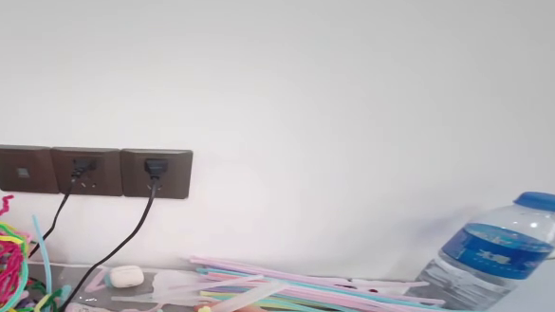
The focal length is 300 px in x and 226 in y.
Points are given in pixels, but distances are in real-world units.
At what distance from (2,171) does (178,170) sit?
22.5 centimetres

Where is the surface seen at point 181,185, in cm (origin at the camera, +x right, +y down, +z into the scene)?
(-10.5, 4.0, 34.9)

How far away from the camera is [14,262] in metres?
0.213

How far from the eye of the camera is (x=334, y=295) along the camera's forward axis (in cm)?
38.7

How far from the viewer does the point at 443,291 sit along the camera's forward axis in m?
0.440

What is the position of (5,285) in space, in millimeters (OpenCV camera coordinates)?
(-262, 167, 201)

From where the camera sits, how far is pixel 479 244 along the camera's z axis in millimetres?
409

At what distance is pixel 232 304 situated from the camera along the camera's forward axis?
271 mm

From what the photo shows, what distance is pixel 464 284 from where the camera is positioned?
0.433 m

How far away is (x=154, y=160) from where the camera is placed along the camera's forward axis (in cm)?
33.1

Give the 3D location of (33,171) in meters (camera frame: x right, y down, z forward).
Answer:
(-0.284, 0.010, 0.293)

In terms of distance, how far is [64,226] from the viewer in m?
0.362

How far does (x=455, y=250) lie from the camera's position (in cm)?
42.7
